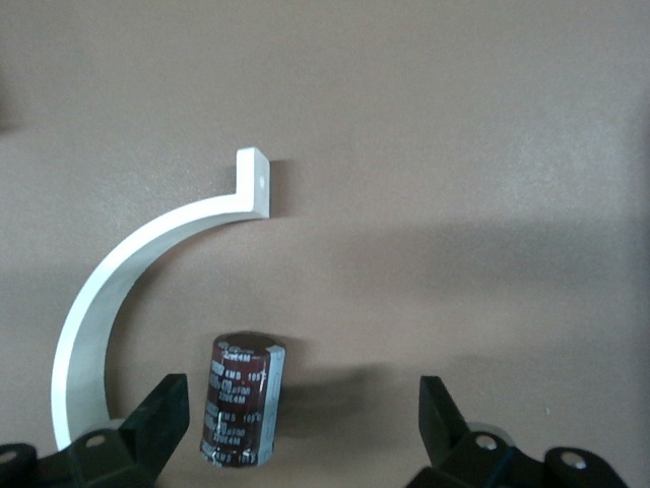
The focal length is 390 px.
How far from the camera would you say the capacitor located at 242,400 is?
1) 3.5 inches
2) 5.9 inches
2)
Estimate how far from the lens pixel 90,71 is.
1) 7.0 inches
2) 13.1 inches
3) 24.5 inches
1)
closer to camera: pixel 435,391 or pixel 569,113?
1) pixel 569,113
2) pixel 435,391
2)
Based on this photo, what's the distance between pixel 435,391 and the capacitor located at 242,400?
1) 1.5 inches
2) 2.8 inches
2)
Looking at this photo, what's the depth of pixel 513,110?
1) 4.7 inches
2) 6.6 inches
2)
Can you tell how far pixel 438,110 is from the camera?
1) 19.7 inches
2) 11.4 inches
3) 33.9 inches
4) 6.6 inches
4)
